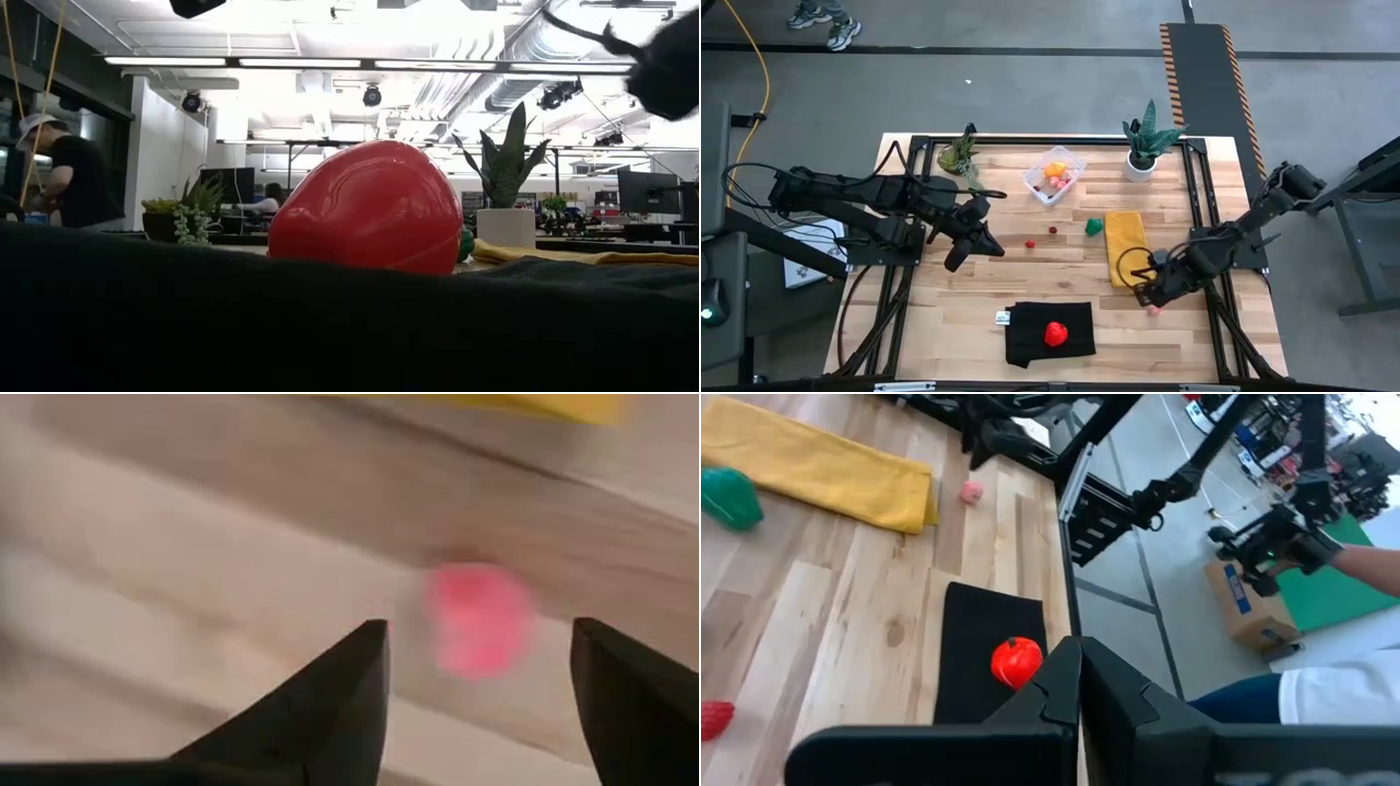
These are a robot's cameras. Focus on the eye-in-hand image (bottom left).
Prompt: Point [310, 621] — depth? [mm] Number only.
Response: 192

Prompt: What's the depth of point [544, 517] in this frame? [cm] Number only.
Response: 15.0

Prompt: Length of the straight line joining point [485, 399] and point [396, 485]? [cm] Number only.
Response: 3.5

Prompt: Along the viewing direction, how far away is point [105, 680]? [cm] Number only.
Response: 23.5

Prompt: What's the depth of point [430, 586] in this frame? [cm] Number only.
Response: 17.1

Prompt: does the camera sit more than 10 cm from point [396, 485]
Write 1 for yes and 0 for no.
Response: 1

